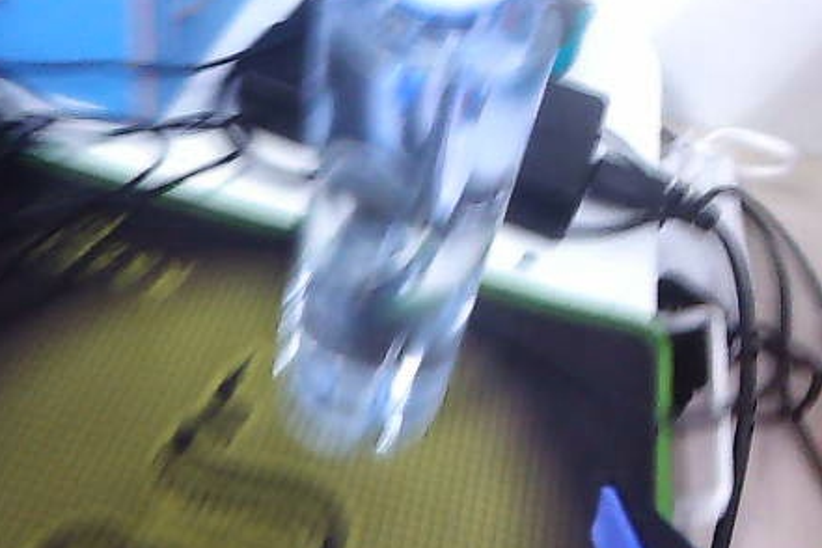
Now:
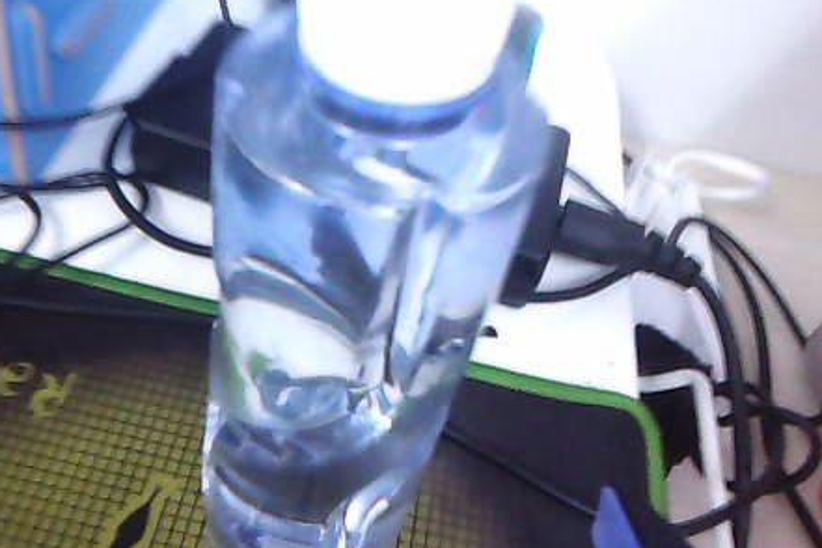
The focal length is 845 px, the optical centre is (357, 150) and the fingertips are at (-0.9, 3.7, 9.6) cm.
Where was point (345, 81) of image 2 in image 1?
out of view
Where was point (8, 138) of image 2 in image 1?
[140, 84]
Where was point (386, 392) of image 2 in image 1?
[428, 241]
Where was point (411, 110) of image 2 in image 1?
[459, 6]
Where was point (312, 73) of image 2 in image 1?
out of view
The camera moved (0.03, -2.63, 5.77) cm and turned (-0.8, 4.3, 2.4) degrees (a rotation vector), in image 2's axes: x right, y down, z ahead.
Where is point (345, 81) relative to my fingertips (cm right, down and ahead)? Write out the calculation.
Match in image 1: out of view, so can't triangulate
Depth by eye ≈ 12.7 cm
Right of the camera = (x - centre x) * depth / focal length = (345 - 357) * 12.7 / 845 = -0.2 cm
Down from the camera = (y - centre y) * depth / focal length = (81 - 150) * 12.7 / 845 = -1.0 cm
From the fingertips = (right, down, depth) - fingertips = (-0.2, -1.0, 12.7) - (-0.9, 3.7, 9.6) = (0.7, -4.7, 3.1) cm
Between the fingers? no
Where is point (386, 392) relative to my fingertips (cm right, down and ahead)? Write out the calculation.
Match in image 1: (428, 241)
Lens distortion: small
With the camera's turn undone = (428, 241) rotated by (0.8, -4.3, -2.4) degrees = (368, 227)
Parallax in y = 227 - 392 = -165 px
Pixels from centre = 227 - 150 = 77 px
Depth = (focal length * move down - pixels from centre * move ahead) / parallax = (845 * (-2.63) - 77 * 5.77) / (-165) = (-2222.35 - 444.29) / (-165) = -2666.64 / (-165) = 16.2 cm
Right of the camera = (x - centre x) * depth / focal length = (386 - 357) * 16.2 / 845 = 0.6 cm
Down from the camera = (y - centre y) * depth / focal length = (392 - 150) * 16.2 / 845 = 4.6 cm
From the fingertips = (right, down, depth) - fingertips = (0.6, 4.6, 16.2) - (-0.9, 3.7, 9.6) = (1.5, 0.9, 6.6) cm
Between the fingers? no
